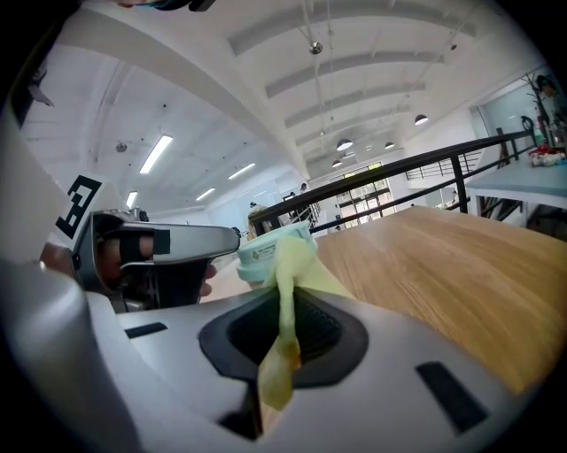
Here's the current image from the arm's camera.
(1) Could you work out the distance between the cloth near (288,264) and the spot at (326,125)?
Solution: Roughly 19.3 ft.
